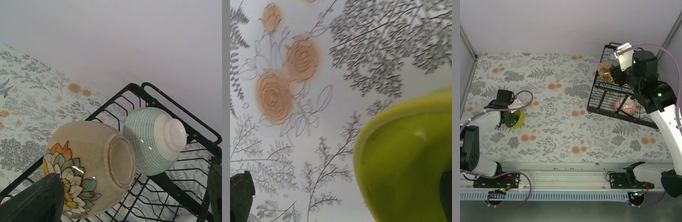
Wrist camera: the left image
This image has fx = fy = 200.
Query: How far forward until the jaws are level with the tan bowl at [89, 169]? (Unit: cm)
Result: ~7.4 cm.
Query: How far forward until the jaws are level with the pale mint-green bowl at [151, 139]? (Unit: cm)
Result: ~16.2 cm.
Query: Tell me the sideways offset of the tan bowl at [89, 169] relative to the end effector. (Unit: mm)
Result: 44 mm to the left.
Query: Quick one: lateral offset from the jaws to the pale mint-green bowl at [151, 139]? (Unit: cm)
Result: 2.2 cm to the right.
